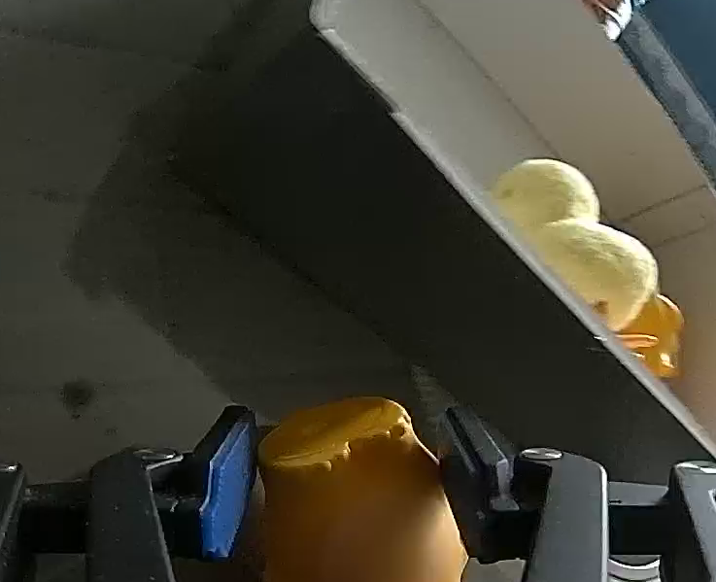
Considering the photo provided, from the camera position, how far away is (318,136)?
180mm

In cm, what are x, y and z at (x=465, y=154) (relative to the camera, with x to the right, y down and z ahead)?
(4.9, -6.2, 32.2)

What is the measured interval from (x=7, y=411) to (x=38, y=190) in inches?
2.35

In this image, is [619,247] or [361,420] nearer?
[361,420]

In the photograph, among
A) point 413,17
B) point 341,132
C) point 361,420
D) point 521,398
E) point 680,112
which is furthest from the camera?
point 680,112

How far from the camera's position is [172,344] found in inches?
7.46

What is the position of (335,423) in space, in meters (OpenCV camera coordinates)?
(-0.005, 0.028, 0.150)

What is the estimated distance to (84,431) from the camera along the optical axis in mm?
163

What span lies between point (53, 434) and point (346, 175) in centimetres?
9.8

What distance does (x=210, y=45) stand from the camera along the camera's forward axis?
0.24m

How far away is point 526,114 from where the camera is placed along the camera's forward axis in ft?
1.23

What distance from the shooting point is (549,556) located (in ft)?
0.25

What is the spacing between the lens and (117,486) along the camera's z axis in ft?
0.29

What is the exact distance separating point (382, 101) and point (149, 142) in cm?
8.0

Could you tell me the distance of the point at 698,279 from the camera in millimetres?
384

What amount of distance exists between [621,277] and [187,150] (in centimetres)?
16.2

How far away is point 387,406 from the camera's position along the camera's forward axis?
0.507 feet

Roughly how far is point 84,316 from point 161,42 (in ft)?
0.34

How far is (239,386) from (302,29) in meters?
0.10

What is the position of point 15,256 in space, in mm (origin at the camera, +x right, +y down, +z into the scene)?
(-85, -8, 165)

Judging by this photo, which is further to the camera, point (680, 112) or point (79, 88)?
point (680, 112)

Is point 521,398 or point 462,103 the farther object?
point 462,103

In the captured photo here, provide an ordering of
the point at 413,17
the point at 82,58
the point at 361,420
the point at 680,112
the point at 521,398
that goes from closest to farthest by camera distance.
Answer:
the point at 361,420, the point at 82,58, the point at 521,398, the point at 413,17, the point at 680,112
